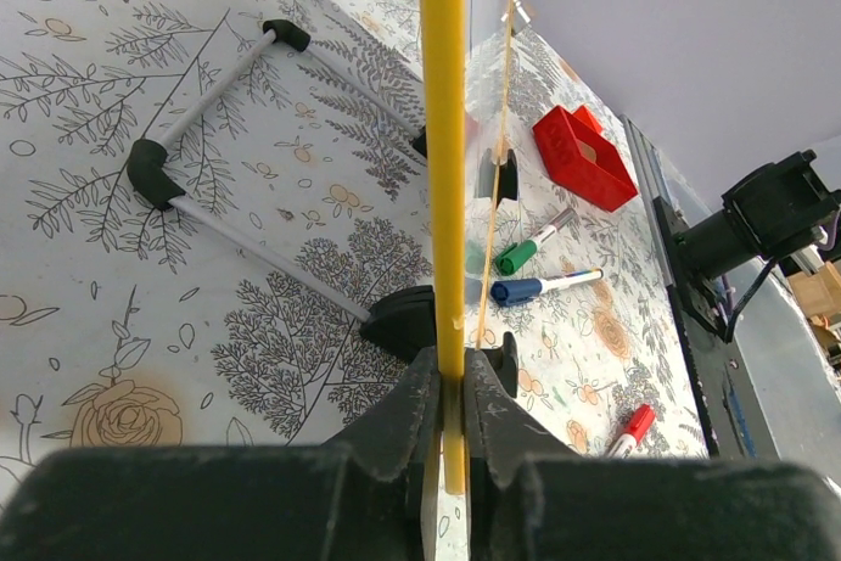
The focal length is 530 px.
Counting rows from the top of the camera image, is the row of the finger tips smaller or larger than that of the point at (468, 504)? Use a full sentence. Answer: The row number is smaller for the finger tips.
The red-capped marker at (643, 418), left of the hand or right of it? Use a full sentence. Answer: For alignment with the red-capped marker at (643, 418), the direction of travel is right.
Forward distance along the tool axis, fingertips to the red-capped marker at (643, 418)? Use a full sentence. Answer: Along where the gripper points, the separation between its tips and the red-capped marker at (643, 418) is 66 mm.
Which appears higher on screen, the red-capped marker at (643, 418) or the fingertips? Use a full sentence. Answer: The fingertips are higher in the photo.
